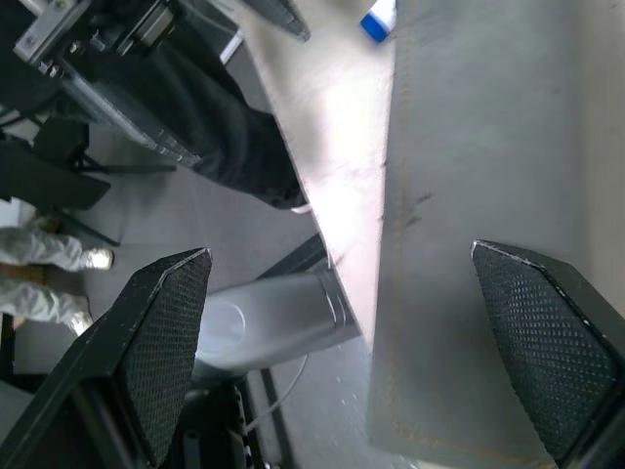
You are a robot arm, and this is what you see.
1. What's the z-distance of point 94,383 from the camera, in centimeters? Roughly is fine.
Roughly 6 cm from the viewpoint.
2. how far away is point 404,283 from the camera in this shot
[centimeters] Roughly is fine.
Estimated at 12 cm.
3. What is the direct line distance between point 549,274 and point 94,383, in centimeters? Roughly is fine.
Approximately 8 cm.
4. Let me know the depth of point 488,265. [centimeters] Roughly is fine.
It's 10 cm away.
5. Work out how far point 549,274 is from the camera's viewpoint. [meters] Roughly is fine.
Roughly 0.07 m from the viewpoint.
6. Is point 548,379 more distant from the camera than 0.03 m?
Yep.
